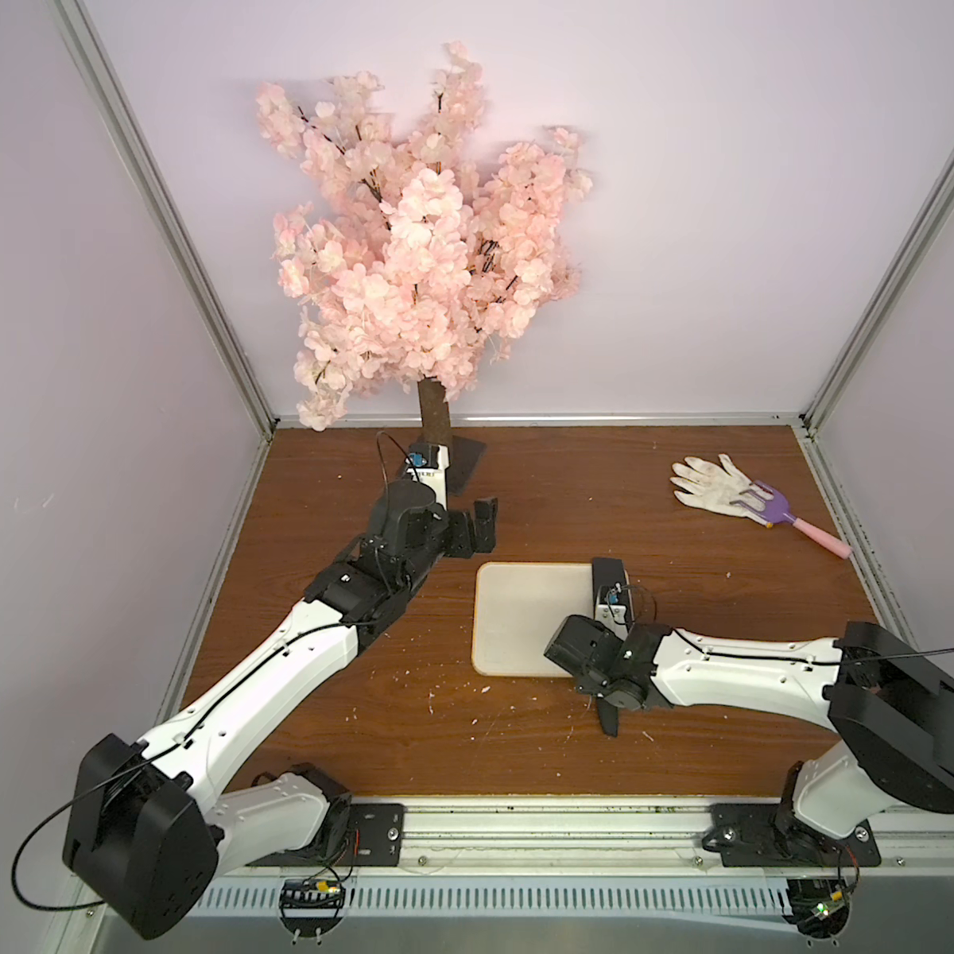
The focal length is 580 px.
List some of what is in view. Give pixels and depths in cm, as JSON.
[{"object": "white work glove", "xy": [700, 482], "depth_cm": 112.3}, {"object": "pink cherry blossom tree", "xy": [387, 296], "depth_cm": 63.3}, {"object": "purple pink toy rake", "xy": [777, 512], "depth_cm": 106.5}]
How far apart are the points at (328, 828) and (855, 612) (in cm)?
85.5
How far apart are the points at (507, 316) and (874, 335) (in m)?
0.718
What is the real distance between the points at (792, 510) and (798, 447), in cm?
19.3
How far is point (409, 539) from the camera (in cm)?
59.4
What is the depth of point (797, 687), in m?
0.481
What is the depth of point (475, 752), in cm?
82.3
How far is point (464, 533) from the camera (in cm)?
70.1
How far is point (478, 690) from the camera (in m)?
0.872
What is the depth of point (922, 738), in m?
0.437
